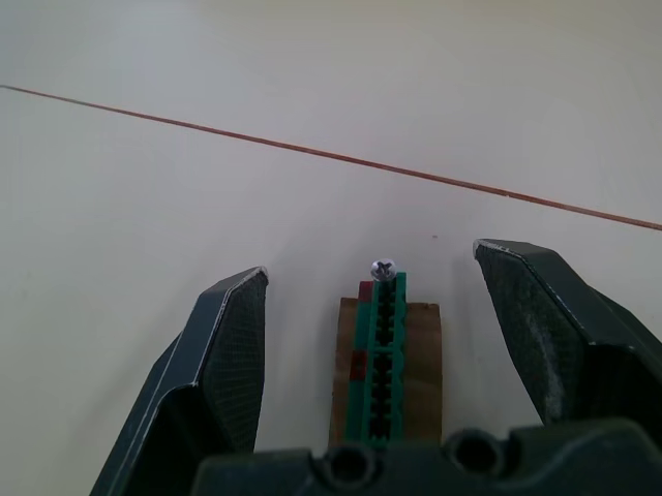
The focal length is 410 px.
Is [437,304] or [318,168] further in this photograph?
[318,168]

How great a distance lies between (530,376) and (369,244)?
0.199 feet

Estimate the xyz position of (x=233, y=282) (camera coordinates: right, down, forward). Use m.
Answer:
(-0.021, 0.008, 0.088)

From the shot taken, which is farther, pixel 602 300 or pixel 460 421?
pixel 460 421

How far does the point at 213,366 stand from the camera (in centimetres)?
6.5

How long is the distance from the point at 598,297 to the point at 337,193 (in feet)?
0.296

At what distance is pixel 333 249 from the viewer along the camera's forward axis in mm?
125

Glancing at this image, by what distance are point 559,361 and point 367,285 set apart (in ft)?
0.166

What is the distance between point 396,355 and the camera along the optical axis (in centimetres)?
9.1

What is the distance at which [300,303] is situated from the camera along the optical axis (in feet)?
0.379

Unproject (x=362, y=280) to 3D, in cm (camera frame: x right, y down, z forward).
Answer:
(0.9, 1.0, 11.7)

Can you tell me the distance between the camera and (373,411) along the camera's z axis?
8.7 centimetres

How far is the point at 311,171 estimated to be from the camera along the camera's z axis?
0.151 metres

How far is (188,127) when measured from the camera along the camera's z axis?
174 millimetres

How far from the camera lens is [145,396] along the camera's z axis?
0.201ft

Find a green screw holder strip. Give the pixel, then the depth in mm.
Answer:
[381, 355], 92 mm

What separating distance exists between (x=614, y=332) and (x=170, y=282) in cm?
11.1
